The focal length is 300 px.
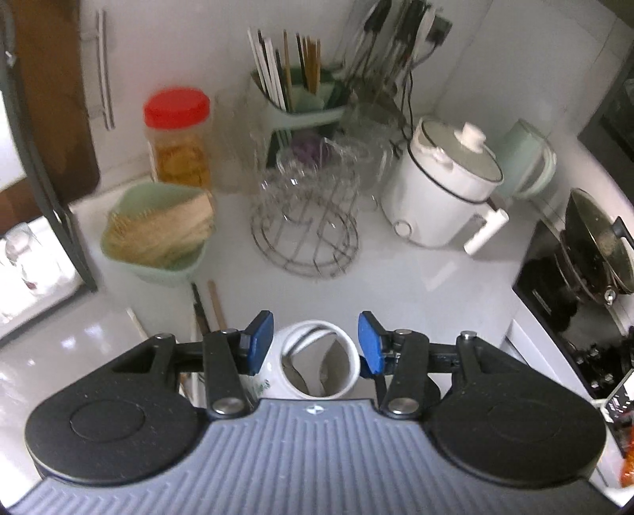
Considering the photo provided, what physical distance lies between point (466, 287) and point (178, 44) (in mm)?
618

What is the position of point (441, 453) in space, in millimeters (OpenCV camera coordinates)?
(24, 40, 44)

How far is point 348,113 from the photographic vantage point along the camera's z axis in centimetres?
47.9

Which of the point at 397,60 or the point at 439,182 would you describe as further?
the point at 397,60

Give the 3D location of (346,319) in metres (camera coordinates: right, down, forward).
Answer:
(0.041, 0.095, 0.395)

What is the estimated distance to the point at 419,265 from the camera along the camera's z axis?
498 mm

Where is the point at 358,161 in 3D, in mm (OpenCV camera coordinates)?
(62, -131, 425)

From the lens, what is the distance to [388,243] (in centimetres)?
50.8

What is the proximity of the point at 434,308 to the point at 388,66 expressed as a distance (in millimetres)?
461

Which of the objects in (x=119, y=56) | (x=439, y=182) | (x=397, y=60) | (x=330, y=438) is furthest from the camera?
(x=397, y=60)

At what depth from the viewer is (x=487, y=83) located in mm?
798

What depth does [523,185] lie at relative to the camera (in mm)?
647

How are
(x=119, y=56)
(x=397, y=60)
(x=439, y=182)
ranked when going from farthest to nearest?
(x=397, y=60) > (x=439, y=182) > (x=119, y=56)

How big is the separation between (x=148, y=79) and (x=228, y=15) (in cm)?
14.6

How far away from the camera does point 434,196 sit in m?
0.44

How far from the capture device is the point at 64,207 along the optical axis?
0.27m

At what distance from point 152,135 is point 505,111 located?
105.5 cm

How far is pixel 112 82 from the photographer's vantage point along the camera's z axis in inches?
10.77

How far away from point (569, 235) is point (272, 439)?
32.81 inches

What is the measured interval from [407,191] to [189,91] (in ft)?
1.23

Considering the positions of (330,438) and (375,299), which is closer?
(330,438)

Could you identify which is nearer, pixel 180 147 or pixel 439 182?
pixel 180 147

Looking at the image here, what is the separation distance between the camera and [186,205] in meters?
0.33
